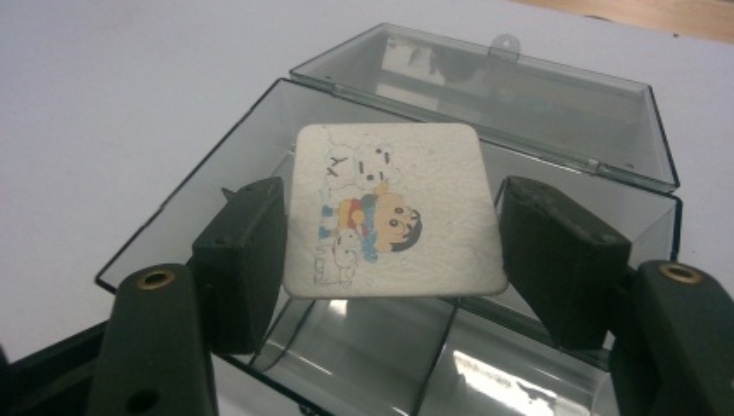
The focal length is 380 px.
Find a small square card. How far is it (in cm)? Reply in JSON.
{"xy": [393, 229], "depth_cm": 9.2}
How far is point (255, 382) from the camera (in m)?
0.153
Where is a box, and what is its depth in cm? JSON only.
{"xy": [421, 356], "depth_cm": 15.5}
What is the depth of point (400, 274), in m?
0.087
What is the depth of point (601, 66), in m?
0.249
